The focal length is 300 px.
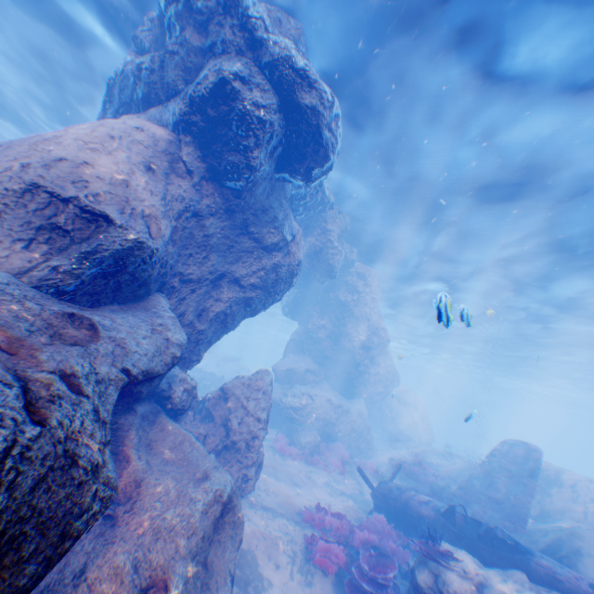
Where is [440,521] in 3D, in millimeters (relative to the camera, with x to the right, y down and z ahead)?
(4636, 7246, 9602)

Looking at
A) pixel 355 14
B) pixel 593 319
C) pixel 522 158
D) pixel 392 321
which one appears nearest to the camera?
pixel 355 14

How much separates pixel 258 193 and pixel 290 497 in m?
11.1

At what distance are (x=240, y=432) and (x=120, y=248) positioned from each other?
687cm

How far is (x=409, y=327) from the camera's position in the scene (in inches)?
1288

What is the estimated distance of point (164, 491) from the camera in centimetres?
533

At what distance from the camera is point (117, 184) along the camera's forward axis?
207 inches

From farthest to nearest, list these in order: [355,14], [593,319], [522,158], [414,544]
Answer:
1. [593,319]
2. [522,158]
3. [355,14]
4. [414,544]

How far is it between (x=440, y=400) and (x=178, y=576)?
55.7 metres

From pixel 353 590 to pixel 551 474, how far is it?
39.8ft

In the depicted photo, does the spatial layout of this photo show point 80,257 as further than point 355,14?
No

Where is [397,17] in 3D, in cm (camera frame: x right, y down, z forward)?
(259, -718, 762)

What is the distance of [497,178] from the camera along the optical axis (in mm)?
11344

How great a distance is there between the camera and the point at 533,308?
2034cm

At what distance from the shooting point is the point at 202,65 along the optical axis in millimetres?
6887

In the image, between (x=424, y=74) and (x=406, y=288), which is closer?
(x=424, y=74)

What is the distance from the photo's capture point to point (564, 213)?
39.3 feet

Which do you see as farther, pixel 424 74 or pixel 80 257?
pixel 424 74

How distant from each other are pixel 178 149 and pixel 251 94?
2.13 meters

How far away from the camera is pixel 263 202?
884 cm

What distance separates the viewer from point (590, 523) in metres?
10.7

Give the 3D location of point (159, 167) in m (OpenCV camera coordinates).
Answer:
(-3.02, -2.83, 6.50)

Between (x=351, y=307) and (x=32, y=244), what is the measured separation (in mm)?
18024
